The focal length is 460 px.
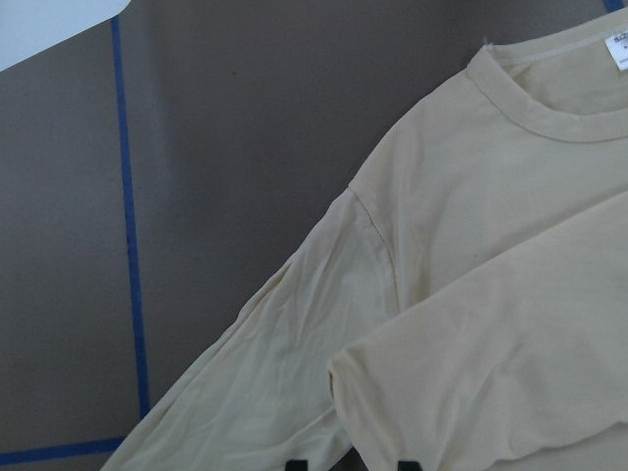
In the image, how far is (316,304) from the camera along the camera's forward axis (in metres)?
0.34

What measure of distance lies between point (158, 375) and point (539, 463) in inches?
10.82

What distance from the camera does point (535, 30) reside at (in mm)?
321

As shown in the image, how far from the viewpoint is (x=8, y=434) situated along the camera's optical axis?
410 mm

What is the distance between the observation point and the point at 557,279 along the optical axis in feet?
0.92

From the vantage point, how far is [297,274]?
342mm

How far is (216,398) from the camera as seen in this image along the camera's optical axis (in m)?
0.34

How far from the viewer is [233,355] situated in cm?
34.7

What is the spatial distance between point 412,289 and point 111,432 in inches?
10.58

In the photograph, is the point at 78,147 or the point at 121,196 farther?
the point at 78,147

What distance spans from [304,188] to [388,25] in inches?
5.57

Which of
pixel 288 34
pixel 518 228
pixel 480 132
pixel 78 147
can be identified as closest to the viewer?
pixel 518 228

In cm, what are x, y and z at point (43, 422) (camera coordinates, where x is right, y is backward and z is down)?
(-23.4, -40.0, 16.2)

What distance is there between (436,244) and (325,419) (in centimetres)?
14.0

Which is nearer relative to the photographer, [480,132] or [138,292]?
[480,132]

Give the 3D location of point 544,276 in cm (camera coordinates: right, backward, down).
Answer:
(14.0, -28.3, 2.5)

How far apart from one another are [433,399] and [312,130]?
8.40 inches

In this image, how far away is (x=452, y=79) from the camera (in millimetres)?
331

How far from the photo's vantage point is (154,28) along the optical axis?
444 millimetres

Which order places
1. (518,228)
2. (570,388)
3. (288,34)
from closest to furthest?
(570,388) < (518,228) < (288,34)

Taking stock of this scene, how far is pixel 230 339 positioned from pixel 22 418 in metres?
0.22

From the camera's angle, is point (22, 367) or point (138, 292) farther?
point (22, 367)

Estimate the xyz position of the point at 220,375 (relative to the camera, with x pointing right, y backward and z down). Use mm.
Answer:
(-70, -347, 104)
